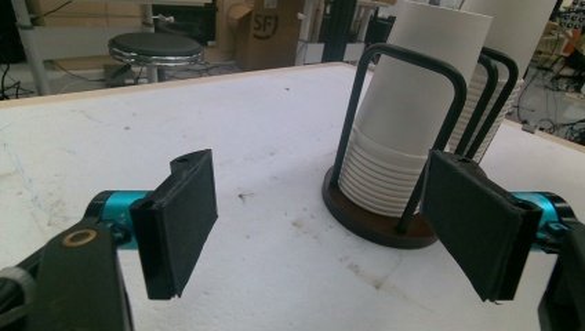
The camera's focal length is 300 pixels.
### What's the distance to the spot at [280, 18] from the camera position? Answer in a sentence.
The spot at [280, 18] sits about 2.434 m away.

### Along the viewing direction, how far away is the spot at [411, 159]? Tell me briefly.
0.200 m, roughly.

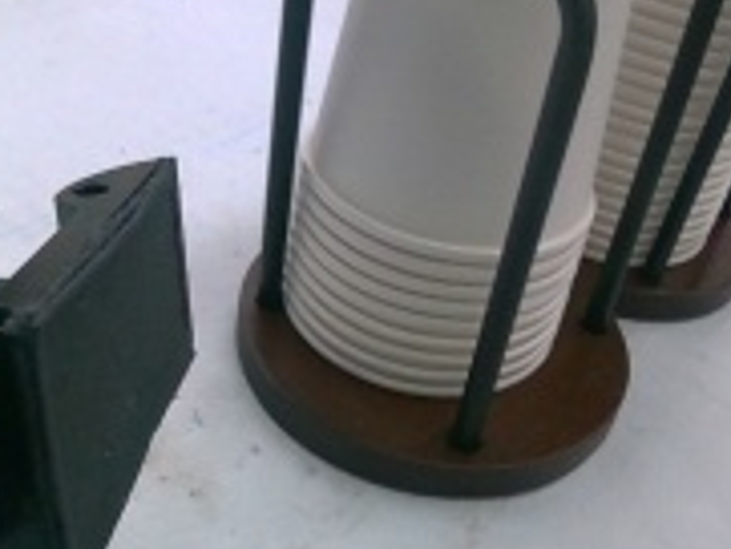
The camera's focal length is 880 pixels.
### What's the distance to the spot at [381, 377] from the camera position? Answer in a sentence.
The spot at [381, 377] sits about 0.209 m away.

### Along the viewing direction, how far away is the spot at [345, 341]? Tell me briefly.
0.209 m, roughly.

